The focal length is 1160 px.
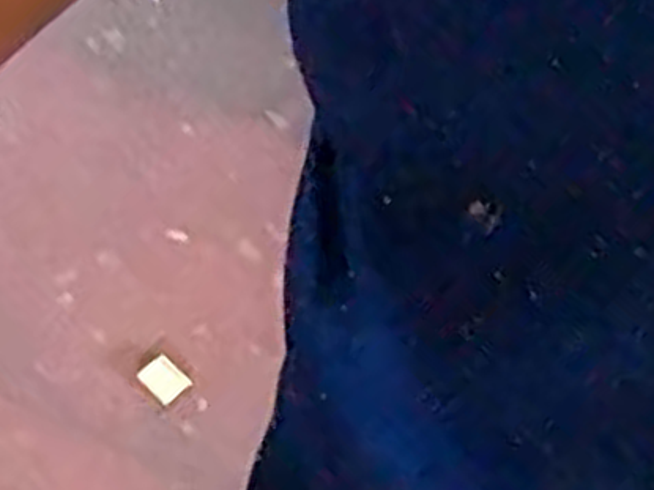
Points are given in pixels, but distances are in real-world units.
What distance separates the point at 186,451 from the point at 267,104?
751 millimetres

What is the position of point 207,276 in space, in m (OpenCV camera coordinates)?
(-0.181, 0.048, 1.747)

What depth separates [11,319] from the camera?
180.9cm

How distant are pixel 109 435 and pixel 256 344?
243 mm

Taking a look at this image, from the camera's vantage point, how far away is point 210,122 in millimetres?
2037

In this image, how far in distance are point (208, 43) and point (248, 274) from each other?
509 mm

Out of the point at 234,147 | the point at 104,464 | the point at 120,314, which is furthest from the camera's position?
the point at 234,147

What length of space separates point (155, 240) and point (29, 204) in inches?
9.36

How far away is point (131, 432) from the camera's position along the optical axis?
1.585 meters

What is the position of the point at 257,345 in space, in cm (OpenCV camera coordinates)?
(-9.9, 14.3, 165.6)

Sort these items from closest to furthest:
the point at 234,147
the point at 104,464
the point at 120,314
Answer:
the point at 104,464, the point at 120,314, the point at 234,147

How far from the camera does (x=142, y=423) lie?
160.0 cm

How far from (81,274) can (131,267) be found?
0.324 ft

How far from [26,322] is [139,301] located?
8.80 inches

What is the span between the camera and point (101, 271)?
176.9 cm

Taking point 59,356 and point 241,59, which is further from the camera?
point 241,59

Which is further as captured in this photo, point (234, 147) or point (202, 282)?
point (234, 147)

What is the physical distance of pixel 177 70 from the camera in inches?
79.13

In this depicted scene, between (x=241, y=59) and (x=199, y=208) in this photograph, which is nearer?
(x=199, y=208)

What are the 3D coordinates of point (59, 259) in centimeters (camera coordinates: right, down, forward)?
(-43.6, 2.3, 186.8)

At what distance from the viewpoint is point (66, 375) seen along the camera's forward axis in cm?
163.9

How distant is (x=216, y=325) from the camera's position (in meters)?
1.690

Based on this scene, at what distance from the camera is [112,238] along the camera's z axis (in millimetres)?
1907
